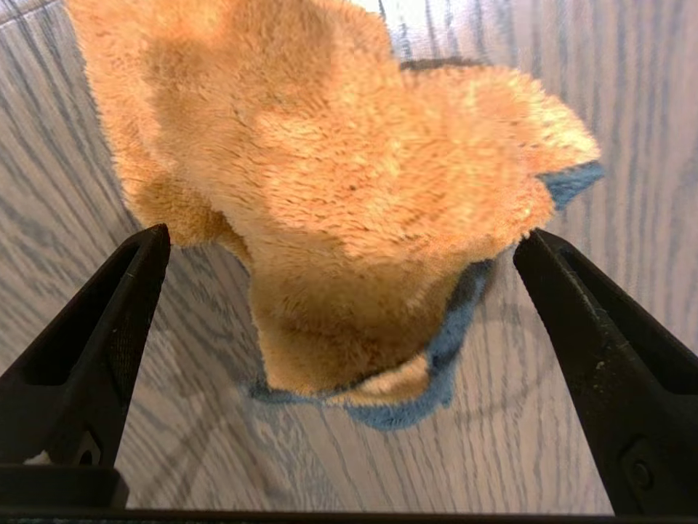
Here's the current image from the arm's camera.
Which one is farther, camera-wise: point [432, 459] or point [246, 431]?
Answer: point [432, 459]
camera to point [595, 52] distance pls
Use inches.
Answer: 5.8 inches
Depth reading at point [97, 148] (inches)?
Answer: 5.2 inches
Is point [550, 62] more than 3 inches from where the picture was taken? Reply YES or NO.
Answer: YES
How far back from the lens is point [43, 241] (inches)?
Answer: 5.6 inches
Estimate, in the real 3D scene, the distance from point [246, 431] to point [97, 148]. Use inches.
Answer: 5.2 inches
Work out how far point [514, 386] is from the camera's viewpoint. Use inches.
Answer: 8.5 inches
